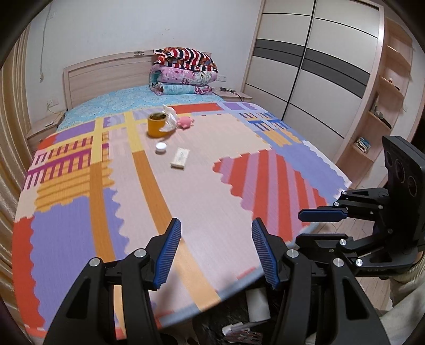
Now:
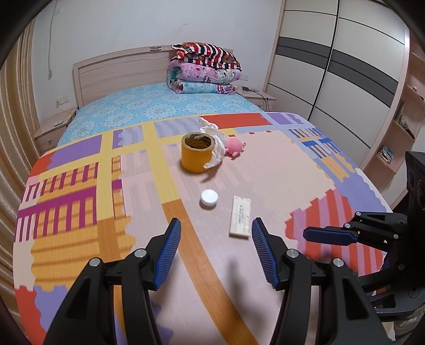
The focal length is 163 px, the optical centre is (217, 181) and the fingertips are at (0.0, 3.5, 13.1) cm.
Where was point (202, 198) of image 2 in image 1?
[156, 146]
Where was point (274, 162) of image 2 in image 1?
[215, 131]
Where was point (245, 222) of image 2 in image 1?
[183, 161]
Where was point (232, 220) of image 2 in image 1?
[174, 159]
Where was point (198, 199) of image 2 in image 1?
[154, 149]
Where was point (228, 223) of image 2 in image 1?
[171, 161]
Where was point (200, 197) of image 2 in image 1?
[155, 147]
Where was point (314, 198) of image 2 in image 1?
[245, 153]
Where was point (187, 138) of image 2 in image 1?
[151, 115]
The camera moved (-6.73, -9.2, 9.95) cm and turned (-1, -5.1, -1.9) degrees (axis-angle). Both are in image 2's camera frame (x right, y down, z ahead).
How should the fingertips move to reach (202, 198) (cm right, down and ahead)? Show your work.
Same point in image 1: (156, 146)
Lens distortion: small
With the camera's turn undone = (156, 146) rotated by (1, 5.1, 1.9) degrees = (173, 142)
Disparity in y = 142 − 198 = -56 px
Pixels from centre = 142 − 181 = -39 px
Depth = (focal length × move down − pixels from centre × move ahead) / disparity = (163 × (-9.2) − (-39) × 9.95) / (-56) = (-1499.6 − (-388.05)) / (-56) = -1111.55 / (-56) = 19.8 cm
Right of the camera = (x − centre x) × depth / focal length = (202 − 217) × 19.8 / 163 = -1.8 cm
Down from the camera = (y − centre y) × depth / focal length = (198 − 181) × 19.8 / 163 = 2.1 cm
Offset = (right, down, depth) − fingertips = (-1.8, 2.1, 19.8) − (0.0, 3.5, 13.1) = (-1.8, -1.4, 6.7) cm
Between the fingers? no
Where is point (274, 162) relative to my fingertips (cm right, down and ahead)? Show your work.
Same point in image 1: (215, 131)
Lens distortion: small
With the camera's turn undone = (215, 131) rotated by (1, 5.1, 1.9) degrees = (231, 128)
Disparity in x = 231 − 274 = -43 px
Pixels from centre = 231 − 217 = 14 px
Depth = (focal length × move right − pixels from centre × move ahead) / disparity = (163 × (-6.73) − 14 × 9.95) / (-43) = (-1096.99 − 139.3) / (-43) = -1236.29 / (-43) = 28.8 cm
Right of the camera ≈ 10.6 cm
Down from the camera ≈ -3.6 cm
Offset = (right, down, depth) − fingertips = (10.6, -3.6, 28.8) − (0.0, 3.5, 13.1) = (10.6, -7.1, 15.7) cm
Between the fingers? no
